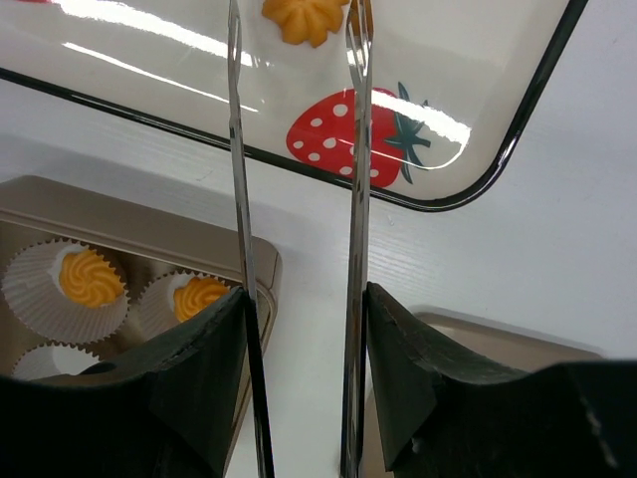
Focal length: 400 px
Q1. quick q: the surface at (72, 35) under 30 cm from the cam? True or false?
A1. True

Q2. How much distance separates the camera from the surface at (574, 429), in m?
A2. Roughly 0.031 m

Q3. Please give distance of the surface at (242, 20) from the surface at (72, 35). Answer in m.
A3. Roughly 0.092 m

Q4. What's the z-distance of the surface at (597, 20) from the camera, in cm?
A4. Roughly 21.9 cm

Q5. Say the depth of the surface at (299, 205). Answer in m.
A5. Roughly 0.254 m

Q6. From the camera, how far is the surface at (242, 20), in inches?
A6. Roughly 8.3 in

